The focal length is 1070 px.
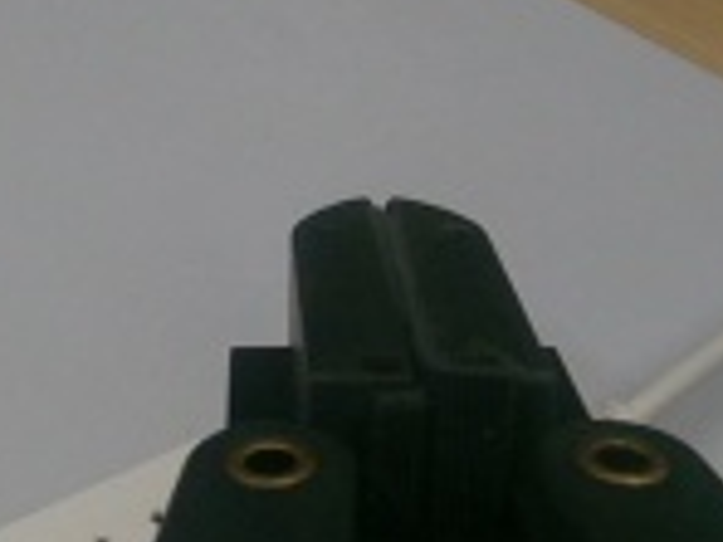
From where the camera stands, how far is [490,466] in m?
0.078

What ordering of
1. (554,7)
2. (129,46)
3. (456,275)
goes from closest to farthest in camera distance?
1. (456,275)
2. (129,46)
3. (554,7)

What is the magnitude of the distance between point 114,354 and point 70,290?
0.078 ft

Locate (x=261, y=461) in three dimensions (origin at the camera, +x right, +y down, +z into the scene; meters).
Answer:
(-0.007, 0.013, 0.074)

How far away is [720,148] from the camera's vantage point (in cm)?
32.5

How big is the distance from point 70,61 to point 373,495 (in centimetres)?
27.9

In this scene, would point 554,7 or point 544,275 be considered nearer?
point 544,275

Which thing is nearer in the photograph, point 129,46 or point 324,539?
point 324,539

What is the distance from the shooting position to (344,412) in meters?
0.077

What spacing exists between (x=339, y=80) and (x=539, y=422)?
0.265m

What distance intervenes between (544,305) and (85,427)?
0.119 m

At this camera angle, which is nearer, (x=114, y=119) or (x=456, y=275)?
(x=456, y=275)

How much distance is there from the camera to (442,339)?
8.1 cm

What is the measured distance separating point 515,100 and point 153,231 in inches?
4.81

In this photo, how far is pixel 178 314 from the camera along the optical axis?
265 millimetres

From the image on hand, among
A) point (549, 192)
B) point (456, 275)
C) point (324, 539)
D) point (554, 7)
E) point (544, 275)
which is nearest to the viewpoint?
point (324, 539)

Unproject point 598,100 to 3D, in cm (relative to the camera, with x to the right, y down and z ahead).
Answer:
(7.3, -5.3, 33.6)

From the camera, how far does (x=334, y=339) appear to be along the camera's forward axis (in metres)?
0.082

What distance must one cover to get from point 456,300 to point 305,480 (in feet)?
0.075

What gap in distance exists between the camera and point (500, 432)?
7.8 centimetres

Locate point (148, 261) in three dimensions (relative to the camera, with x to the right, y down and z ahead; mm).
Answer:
(-56, -3, 276)

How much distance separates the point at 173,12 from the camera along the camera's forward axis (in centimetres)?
34.9

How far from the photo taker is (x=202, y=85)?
325mm
